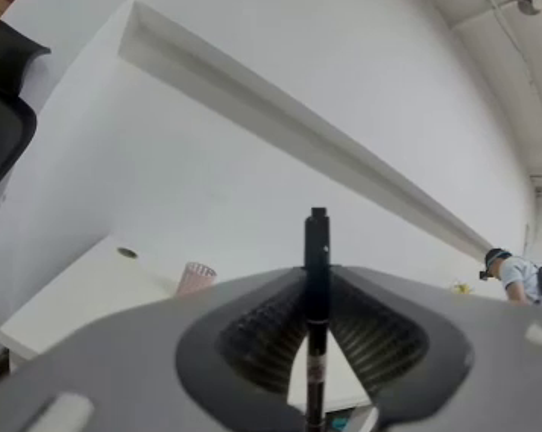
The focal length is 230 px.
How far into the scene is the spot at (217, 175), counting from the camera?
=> Estimated at 85.0 cm.
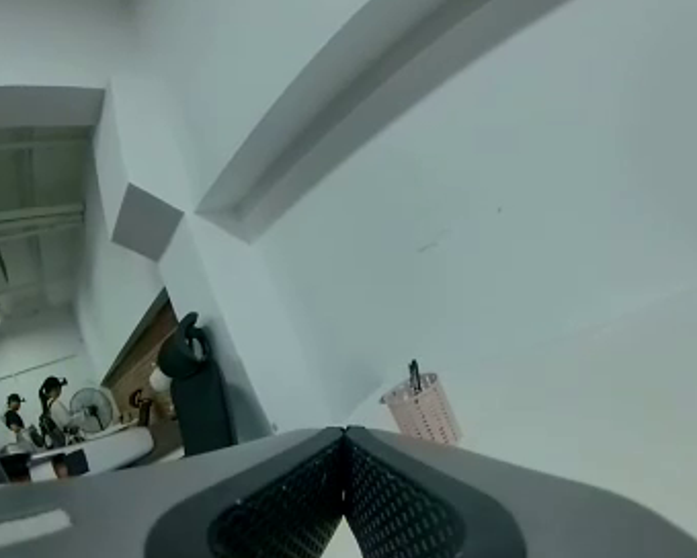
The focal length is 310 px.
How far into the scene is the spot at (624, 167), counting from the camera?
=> Estimated at 40.2 cm.
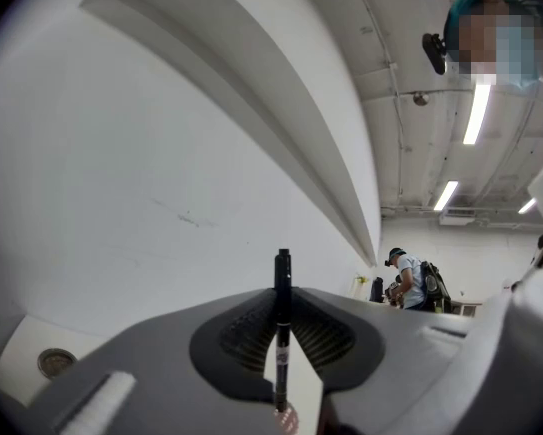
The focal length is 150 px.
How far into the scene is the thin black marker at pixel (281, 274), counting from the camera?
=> Estimated at 10.8 cm.
